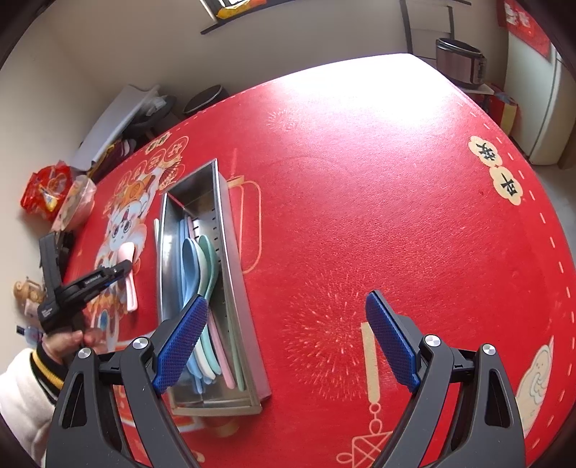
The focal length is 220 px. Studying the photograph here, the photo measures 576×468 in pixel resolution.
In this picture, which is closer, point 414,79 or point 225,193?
point 225,193

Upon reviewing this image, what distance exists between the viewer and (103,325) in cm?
27.8

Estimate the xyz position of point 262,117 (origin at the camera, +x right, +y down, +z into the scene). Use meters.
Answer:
(-0.038, -0.217, 0.353)

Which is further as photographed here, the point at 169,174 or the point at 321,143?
the point at 169,174

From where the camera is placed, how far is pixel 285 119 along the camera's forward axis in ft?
1.068

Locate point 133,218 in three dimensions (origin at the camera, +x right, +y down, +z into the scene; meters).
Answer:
(-0.297, -0.041, 0.367)

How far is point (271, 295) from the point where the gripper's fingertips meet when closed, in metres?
0.078

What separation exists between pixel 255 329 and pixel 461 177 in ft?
0.892

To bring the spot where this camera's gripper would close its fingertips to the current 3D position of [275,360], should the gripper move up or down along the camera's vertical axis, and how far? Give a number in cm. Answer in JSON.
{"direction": "down", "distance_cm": 7.0}

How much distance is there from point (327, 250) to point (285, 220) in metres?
0.058

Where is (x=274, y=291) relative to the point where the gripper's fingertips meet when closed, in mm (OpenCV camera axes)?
(-9, 13, 76)

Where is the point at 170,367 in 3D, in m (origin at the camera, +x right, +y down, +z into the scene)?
(-0.045, 0.051, 0.070)

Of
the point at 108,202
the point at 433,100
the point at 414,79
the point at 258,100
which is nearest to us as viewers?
the point at 433,100

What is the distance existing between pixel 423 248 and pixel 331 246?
0.088m

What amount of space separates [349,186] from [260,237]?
11.1cm

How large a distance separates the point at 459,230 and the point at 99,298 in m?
0.564

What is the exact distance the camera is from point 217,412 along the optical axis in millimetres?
130

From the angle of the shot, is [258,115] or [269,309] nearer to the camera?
[269,309]

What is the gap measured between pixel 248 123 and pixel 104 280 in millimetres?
344

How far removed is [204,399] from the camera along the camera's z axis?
0.570 feet

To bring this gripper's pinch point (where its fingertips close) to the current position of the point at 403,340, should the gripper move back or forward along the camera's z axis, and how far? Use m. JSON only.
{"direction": "back", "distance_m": 0.057}

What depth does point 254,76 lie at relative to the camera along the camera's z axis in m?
0.963

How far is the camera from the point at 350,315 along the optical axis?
0.172 m

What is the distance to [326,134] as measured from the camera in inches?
10.90

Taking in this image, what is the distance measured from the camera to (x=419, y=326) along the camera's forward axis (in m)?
0.146

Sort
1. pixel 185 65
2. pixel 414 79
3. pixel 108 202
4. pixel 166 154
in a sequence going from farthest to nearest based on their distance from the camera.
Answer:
pixel 185 65 → pixel 108 202 → pixel 166 154 → pixel 414 79

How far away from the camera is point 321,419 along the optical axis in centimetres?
13.8
